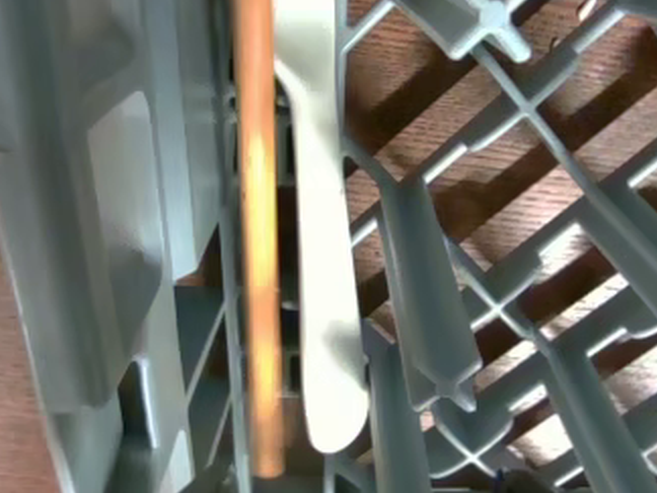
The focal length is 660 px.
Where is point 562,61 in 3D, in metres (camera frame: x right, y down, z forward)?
(0.053, -0.042, 0.148)

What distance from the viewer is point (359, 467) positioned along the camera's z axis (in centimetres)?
21.9

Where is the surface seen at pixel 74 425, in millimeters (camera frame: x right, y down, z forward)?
(-37, 26, 97)

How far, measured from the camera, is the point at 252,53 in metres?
0.125

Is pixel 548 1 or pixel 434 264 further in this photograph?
pixel 548 1

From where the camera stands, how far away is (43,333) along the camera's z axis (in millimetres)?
85

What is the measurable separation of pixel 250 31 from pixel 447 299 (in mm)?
61

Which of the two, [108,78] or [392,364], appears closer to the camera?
[108,78]

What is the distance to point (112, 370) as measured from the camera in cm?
9.6

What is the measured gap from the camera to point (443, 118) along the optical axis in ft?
0.577

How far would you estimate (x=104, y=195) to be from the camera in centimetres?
9.2

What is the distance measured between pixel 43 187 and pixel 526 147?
5.37 inches

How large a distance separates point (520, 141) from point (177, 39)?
10.2 centimetres

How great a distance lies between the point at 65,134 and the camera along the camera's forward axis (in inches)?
3.12

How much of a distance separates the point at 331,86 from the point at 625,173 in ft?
0.266

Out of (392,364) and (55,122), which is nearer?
(55,122)

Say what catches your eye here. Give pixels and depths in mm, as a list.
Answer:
- white fork (321,201): 158 mm

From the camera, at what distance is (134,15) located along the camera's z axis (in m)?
0.103
